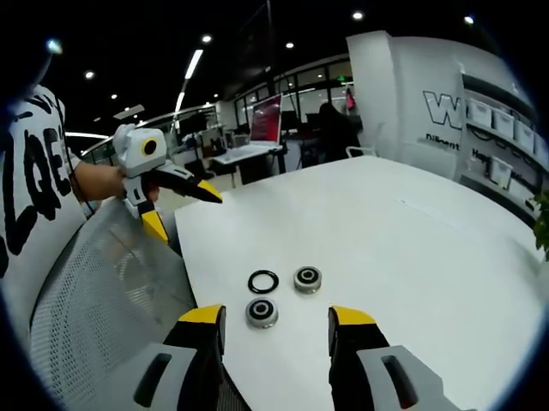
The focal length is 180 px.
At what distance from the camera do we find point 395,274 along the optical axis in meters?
0.242

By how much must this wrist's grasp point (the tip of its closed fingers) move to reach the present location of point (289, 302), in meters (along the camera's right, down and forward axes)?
(0.014, 0.055, 0.106)

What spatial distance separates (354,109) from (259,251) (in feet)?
8.622

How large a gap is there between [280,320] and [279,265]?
10.3 cm

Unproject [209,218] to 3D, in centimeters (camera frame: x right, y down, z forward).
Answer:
(-17.8, 0.2, 46.1)

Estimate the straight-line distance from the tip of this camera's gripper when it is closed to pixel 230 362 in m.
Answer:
0.127

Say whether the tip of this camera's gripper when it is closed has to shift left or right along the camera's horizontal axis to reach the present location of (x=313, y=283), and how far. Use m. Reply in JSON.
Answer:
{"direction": "right", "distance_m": 0.048}

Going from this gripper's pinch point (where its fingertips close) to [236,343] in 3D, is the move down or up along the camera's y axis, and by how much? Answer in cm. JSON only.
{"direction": "down", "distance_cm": 9.3}

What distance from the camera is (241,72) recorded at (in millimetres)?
3114

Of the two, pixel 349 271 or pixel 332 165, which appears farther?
pixel 332 165

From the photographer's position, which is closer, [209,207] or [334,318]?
[334,318]

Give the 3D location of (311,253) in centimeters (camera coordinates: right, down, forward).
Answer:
(6.2, 6.4, 31.5)

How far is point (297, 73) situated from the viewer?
315.9cm

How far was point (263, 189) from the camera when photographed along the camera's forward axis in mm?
601

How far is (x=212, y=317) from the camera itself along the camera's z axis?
84 mm

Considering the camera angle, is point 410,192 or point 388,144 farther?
point 388,144

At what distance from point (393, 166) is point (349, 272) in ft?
2.666

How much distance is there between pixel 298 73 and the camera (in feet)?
10.336

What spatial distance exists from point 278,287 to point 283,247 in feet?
0.302

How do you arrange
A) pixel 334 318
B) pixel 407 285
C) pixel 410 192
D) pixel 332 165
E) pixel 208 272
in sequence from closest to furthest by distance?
pixel 334 318 < pixel 407 285 < pixel 208 272 < pixel 410 192 < pixel 332 165

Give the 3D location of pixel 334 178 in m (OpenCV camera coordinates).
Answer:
(0.219, -0.148, 0.649)

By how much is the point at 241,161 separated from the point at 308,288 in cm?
54.8

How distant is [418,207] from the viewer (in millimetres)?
416

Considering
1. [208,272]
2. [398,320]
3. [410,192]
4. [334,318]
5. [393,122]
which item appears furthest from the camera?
[393,122]

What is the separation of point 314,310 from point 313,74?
423.6cm

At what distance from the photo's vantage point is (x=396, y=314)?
0.597 ft

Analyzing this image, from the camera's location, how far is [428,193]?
49.2cm
